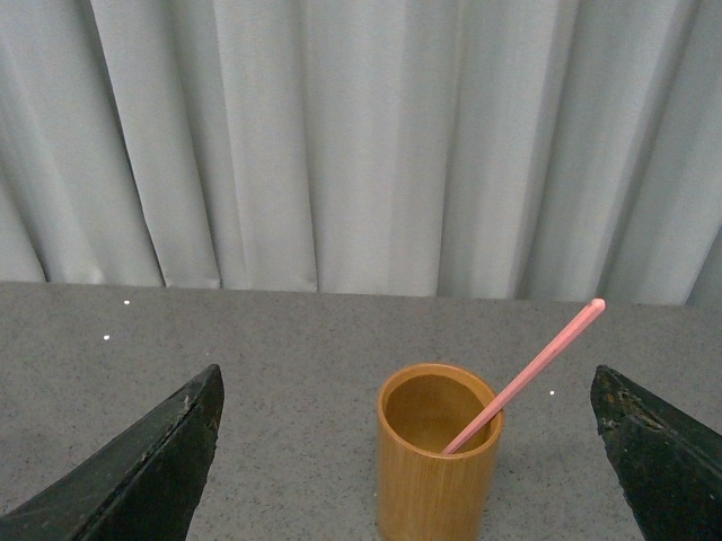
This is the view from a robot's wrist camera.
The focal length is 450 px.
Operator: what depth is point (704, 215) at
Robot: 547 mm
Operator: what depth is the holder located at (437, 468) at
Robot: 265 mm
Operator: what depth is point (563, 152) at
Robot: 572 mm
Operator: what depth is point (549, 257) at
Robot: 643 mm
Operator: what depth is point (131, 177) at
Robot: 573 mm
